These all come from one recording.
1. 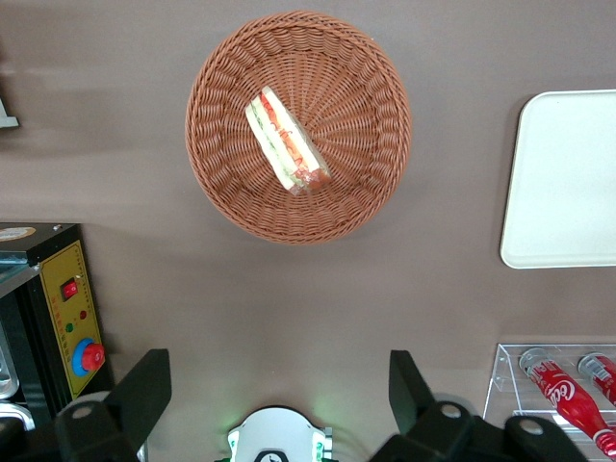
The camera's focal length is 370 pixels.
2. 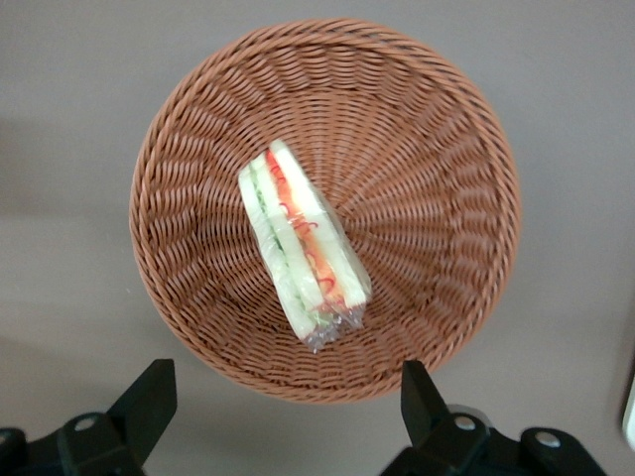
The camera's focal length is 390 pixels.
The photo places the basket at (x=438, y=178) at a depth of 32.2 centimetres.
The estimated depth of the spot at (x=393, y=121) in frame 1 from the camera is 48.9 centimetres.
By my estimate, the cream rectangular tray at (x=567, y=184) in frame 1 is 55.6 centimetres from the camera.
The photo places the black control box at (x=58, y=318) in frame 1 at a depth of 52.9 centimetres.
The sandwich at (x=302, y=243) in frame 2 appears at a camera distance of 24.8 centimetres.
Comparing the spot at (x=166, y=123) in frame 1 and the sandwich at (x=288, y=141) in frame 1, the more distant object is the spot at (x=166, y=123) in frame 1.
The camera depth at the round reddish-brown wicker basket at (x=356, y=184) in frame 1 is 54.5 centimetres.
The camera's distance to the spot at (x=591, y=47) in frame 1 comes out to 49.3 centimetres.
